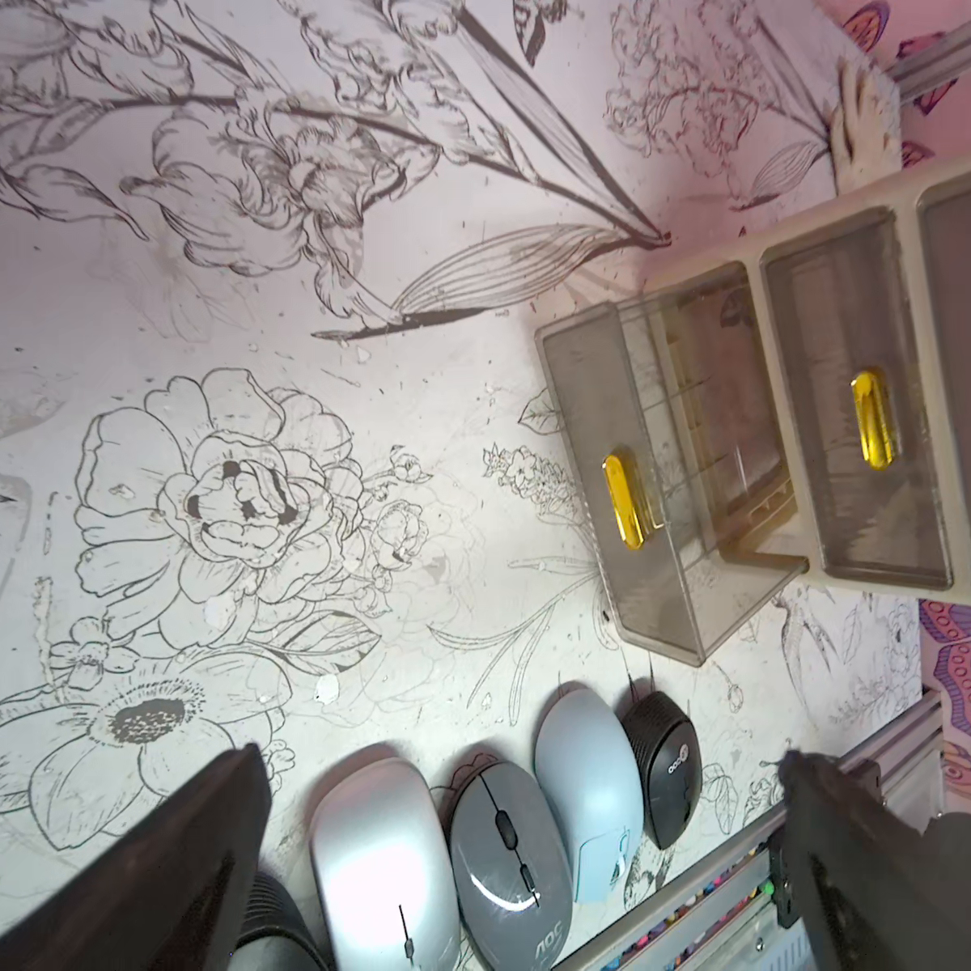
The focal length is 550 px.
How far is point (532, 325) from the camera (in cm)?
31.9
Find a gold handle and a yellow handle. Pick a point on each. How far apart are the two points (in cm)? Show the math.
Gold handle: pixel (871, 402), depth ≈ 25.9 cm
Yellow handle: pixel (624, 483), depth ≈ 28.7 cm
Difference across the image ≈ 11.9 cm
Depth difference = 28.7 - 25.9 = 2.8 cm
Straight-line distance = √(difference across the image² + depth difference²) = √(11.9² + 2.8²) = 12.2 cm
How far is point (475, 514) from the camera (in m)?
0.29
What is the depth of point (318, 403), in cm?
24.5
